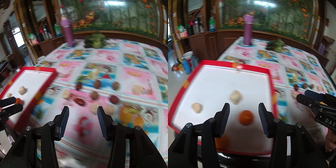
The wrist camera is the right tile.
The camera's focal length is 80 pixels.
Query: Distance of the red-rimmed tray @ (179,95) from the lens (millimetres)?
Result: 150 mm
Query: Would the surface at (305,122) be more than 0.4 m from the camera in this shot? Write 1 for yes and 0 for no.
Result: 0
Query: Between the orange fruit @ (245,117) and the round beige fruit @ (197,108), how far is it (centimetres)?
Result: 11.8 cm
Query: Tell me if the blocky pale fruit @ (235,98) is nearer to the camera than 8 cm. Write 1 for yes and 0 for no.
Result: 0
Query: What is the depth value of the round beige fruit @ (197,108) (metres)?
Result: 0.148 m
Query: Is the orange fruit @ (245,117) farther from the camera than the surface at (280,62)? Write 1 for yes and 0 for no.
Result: 0
